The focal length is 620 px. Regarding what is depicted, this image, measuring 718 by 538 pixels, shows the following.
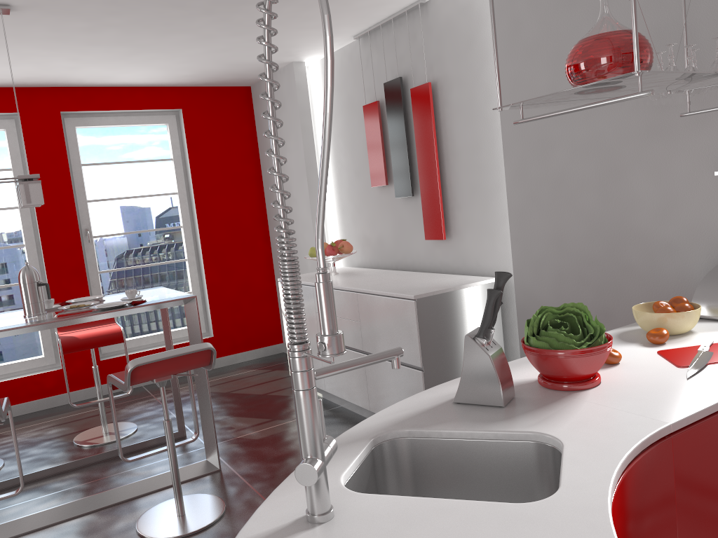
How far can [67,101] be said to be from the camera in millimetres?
5117

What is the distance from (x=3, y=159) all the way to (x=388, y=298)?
11.6ft

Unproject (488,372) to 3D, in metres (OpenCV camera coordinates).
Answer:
(0.31, 0.25, 1.51)

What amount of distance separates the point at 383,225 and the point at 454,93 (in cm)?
123

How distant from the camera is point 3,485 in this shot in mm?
3557

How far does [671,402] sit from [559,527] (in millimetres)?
617

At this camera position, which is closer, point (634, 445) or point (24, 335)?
point (634, 445)

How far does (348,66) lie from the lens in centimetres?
479

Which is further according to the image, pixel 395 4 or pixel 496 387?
pixel 395 4

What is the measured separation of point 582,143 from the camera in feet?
9.25

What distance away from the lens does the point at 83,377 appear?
5.26 metres

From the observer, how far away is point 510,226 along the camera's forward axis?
3281mm

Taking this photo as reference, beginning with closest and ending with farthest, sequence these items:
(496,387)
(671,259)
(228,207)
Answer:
(496,387) < (671,259) < (228,207)

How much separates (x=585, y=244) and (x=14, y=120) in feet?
14.8

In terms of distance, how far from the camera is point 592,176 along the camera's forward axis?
280 centimetres

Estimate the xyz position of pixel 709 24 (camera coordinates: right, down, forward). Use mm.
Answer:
(1279, -895, 2271)

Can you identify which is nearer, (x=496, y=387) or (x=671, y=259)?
(x=496, y=387)

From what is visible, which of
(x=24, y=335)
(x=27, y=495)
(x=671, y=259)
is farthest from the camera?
(x=24, y=335)

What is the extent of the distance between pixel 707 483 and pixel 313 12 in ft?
11.2

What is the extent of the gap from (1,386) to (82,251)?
4.05 feet

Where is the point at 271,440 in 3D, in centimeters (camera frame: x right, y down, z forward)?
(-54, 106, 386)

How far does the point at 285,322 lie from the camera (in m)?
4.87

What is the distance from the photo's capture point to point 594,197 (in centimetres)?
281
